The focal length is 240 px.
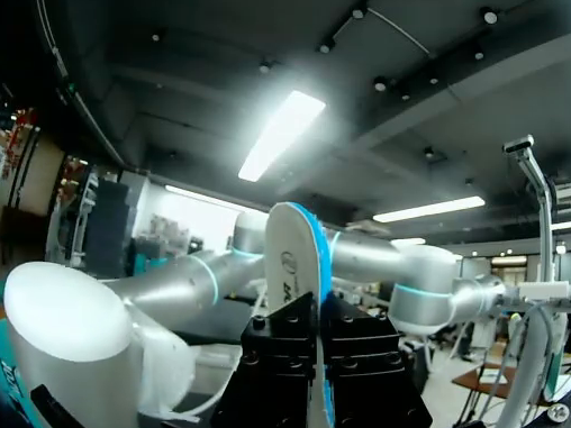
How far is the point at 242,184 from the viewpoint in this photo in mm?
5332

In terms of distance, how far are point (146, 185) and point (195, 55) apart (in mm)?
3906

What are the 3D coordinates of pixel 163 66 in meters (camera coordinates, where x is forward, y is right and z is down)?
(2.209, -1.572, -1.752)

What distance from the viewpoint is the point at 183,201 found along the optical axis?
540.5 cm

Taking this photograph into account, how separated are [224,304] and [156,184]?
4.491 m

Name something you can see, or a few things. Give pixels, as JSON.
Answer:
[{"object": "insole", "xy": [293, 266]}]

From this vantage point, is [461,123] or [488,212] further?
[488,212]

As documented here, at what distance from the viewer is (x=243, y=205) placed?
539.6 cm

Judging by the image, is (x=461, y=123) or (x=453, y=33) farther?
(x=461, y=123)

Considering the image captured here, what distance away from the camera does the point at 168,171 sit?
16.530ft

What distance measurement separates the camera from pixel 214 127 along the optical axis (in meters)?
3.552

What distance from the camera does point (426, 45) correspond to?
1.460m

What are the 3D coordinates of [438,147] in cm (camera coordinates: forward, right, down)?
(268.8, 208.4, -93.5)

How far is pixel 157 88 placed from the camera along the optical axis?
9.235 feet

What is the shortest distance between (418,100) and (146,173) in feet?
18.485

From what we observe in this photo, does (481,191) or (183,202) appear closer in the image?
(481,191)

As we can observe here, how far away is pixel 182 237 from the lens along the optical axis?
5.185m

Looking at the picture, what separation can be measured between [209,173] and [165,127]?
1655 mm
